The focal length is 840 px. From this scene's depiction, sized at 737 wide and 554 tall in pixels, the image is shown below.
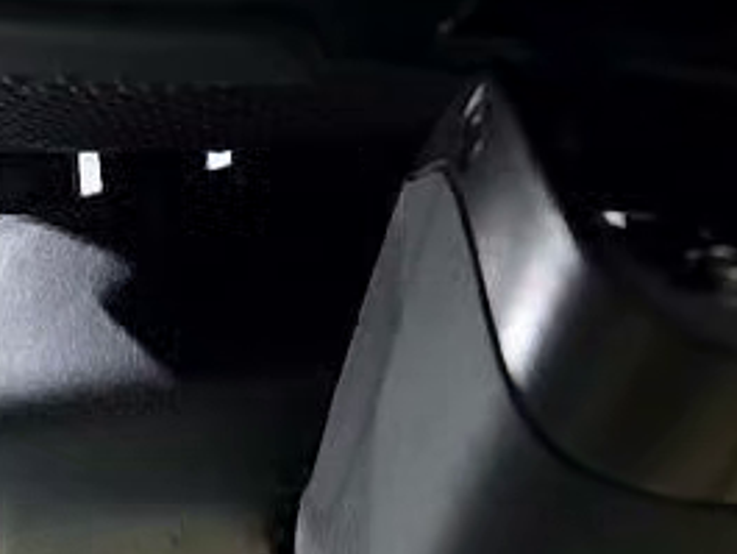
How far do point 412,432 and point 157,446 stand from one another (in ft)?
0.140

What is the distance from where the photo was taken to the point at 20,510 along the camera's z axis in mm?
101

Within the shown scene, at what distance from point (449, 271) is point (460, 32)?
1.6 centimetres

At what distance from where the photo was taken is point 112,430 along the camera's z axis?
9.7 cm

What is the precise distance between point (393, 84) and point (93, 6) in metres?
0.023

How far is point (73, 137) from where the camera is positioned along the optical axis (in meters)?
0.086

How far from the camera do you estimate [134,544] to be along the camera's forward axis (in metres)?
0.108

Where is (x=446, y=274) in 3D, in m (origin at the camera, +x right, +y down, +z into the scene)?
(0.005, 0.000, 0.063)

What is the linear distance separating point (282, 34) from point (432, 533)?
0.039 m

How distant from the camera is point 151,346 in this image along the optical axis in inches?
3.87

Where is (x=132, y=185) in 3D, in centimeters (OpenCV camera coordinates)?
(-3.1, -1.2, 10.7)

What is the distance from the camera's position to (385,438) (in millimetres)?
71

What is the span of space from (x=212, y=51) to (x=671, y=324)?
3.6cm

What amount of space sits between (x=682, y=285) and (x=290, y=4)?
3.0 cm

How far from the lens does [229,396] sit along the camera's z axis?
94mm

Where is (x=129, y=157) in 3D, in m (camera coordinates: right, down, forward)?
(-0.030, -0.015, 0.103)

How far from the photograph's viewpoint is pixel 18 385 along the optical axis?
0.096 meters

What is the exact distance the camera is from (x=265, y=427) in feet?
0.311
